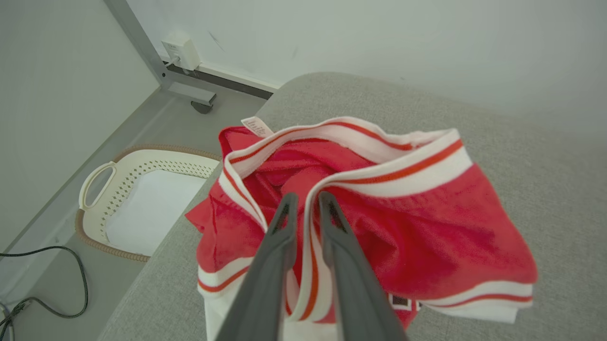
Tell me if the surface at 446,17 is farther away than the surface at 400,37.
No.
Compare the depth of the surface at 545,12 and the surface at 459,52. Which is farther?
The surface at 459,52.
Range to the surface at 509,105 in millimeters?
446mm.
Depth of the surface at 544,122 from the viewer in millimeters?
432mm.
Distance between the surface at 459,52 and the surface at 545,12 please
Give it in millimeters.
127mm.
